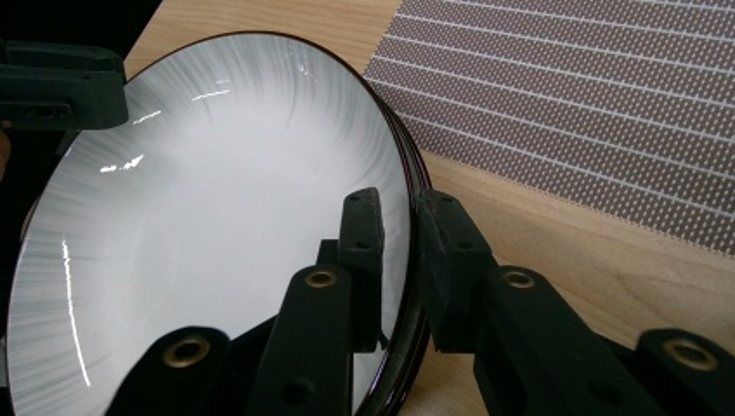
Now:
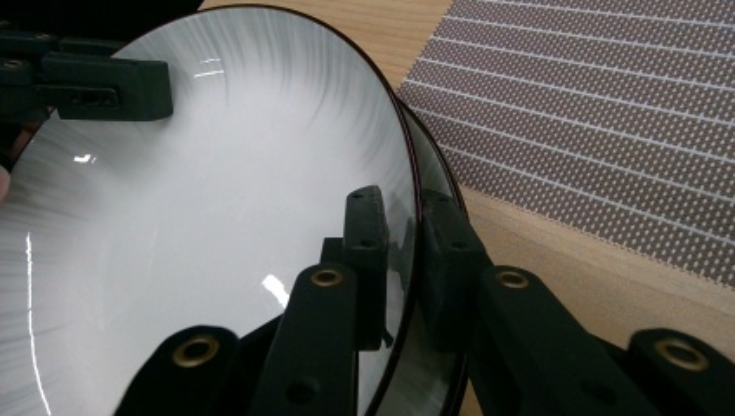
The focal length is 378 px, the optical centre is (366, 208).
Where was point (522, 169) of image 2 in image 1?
[504, 142]
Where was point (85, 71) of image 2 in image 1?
moved
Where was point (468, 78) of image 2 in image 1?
[454, 59]
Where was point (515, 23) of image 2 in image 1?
[496, 4]
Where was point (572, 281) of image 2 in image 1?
[548, 239]
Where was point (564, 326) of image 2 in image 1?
on the gripper
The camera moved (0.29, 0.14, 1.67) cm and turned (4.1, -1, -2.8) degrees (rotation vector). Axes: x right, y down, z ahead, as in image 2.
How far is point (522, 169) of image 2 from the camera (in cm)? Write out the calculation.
Match in image 1: (504, 142)
Lens distortion: small
Corrected for the turn = (504, 142) rotated by (-4.1, 1, 2.8) degrees = (513, 176)
Shift in x = 513 − 522 = -9 px, too small to triangulate
Estimated depth ≈ 13.8 cm
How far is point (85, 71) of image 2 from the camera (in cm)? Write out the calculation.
Match in image 1: it moved, so can't triangulate
Estimated depth ≈ 13.3 cm
